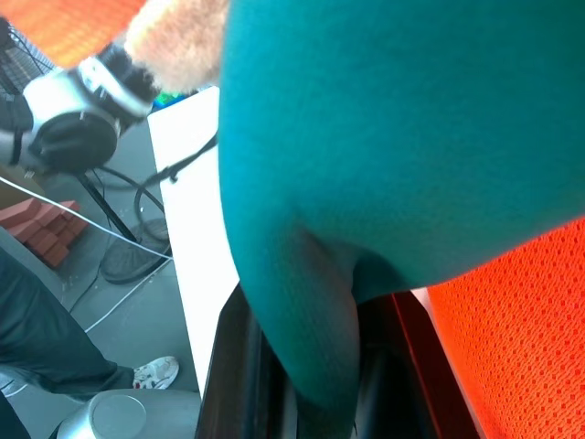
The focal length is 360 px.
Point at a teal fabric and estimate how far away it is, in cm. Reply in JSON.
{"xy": [320, 365], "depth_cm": 5.8}
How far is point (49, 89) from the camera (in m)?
0.253
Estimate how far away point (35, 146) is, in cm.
25.6
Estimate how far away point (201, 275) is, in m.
0.343
